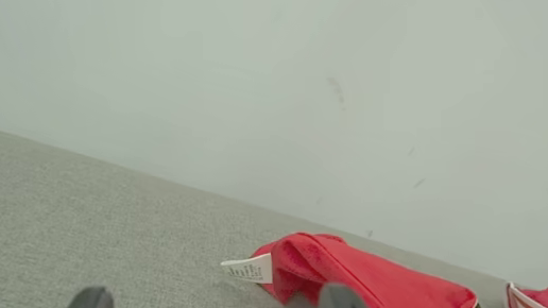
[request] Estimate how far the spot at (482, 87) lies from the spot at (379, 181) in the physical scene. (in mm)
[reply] 158 mm
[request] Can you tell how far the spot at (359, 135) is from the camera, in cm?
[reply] 66.4 cm
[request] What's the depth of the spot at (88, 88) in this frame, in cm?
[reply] 62.0 cm
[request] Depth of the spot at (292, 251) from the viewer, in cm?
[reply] 27.1 cm
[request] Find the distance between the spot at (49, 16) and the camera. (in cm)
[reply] 59.0 cm
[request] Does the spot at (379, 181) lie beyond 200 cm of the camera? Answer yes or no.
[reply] no
